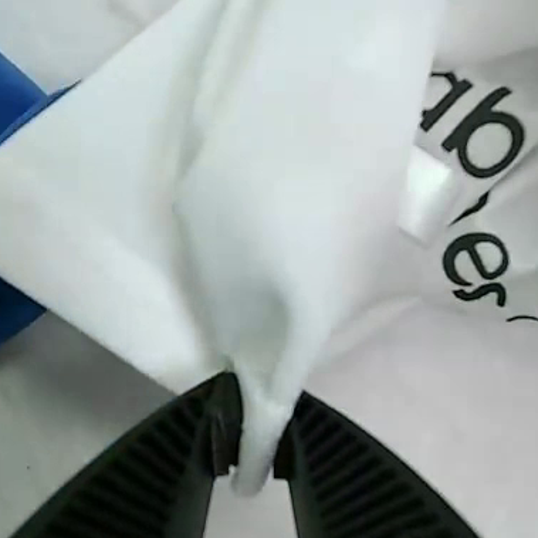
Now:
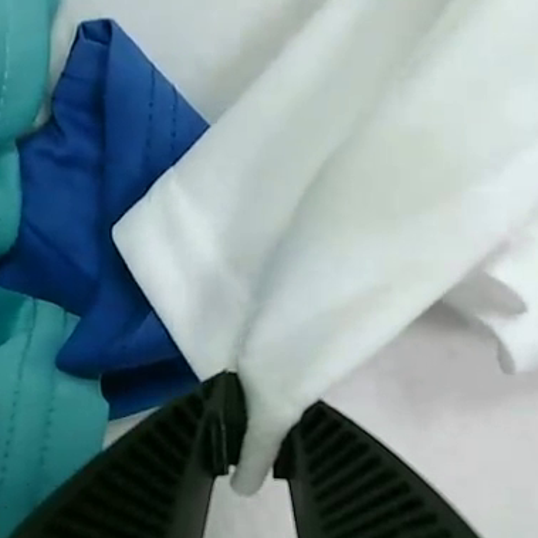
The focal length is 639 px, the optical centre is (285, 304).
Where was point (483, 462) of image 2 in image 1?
[320, 378]
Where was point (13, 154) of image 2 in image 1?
out of view
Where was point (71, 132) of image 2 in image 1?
out of view
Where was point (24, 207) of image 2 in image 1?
out of view
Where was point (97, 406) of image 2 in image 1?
out of view
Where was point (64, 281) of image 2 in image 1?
out of view
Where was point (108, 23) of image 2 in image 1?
out of view
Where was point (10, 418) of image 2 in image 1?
out of view
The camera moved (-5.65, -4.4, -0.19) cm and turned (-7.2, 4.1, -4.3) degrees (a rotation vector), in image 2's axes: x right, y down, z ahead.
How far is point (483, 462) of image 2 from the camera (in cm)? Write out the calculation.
In image 1: (320, 378)
Lens distortion: small
Corrected for the turn = (320, 378) rotated by (7.2, -4.1, 4.3) degrees = (272, 298)
Parallax in x = 272 - 483 = -211 px
Pixels from centre = 272 - 285 = -13 px
Depth = (focal length * move right - pixels from centre * move ahead) / parallax = (639 * (-5.65) - (-13) * (-0.19)) / (-211) = (-3610.35 - 2.47) / (-211) = -3612.82 / (-211) = 17.1 cm
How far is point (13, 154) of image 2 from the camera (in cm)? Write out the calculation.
In image 1: out of view, so can't triangulate
Estimated depth: about 15.8 cm
